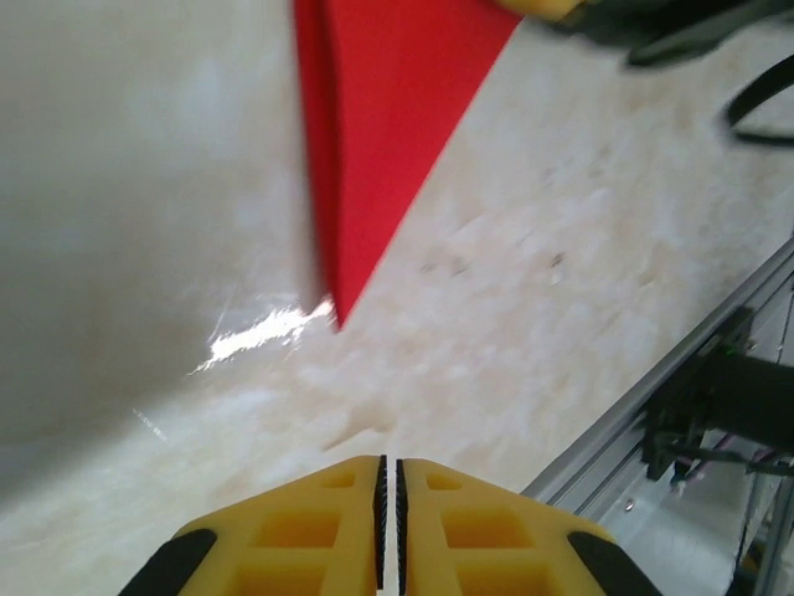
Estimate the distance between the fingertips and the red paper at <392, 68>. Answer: 3.9 inches.
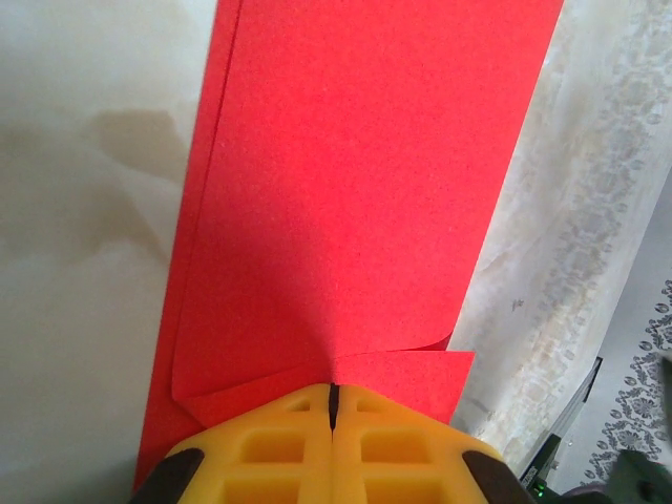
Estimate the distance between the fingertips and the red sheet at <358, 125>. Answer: 2.4 inches.
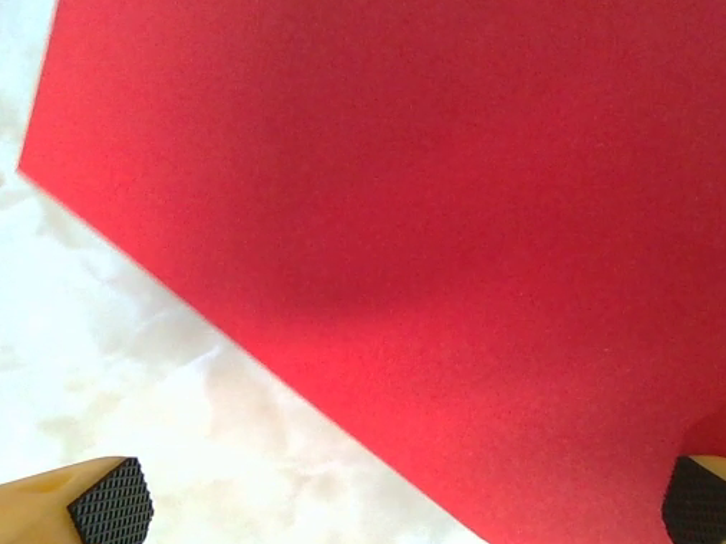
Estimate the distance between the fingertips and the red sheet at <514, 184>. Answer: 2.1 inches.
